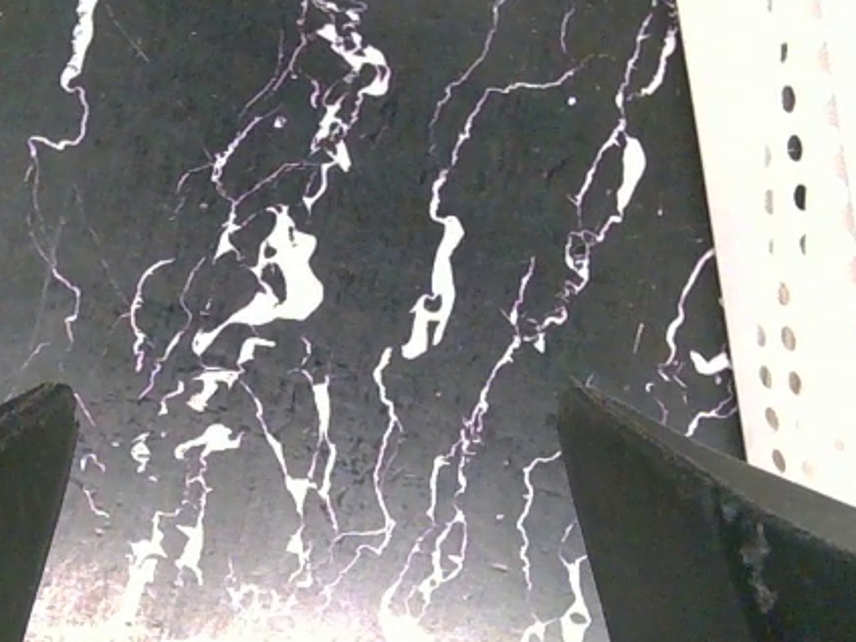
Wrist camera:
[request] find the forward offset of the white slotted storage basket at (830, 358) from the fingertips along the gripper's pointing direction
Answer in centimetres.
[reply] 5.9
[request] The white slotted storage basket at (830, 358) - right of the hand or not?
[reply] yes
